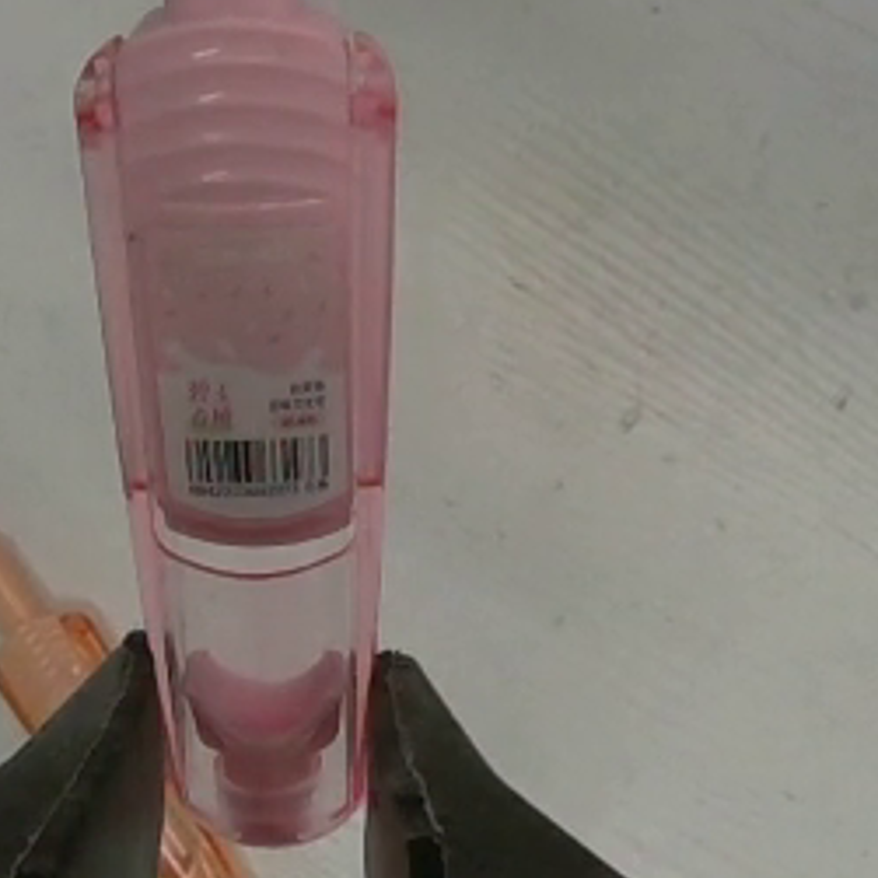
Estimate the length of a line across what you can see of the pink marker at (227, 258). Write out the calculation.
Real span ≈ 2.6 cm
Edges: (96, 258), (390, 258)
Span in pixels = 390 − 96 = 294 px
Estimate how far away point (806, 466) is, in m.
0.309
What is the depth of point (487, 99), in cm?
31.2
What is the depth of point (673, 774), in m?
0.318
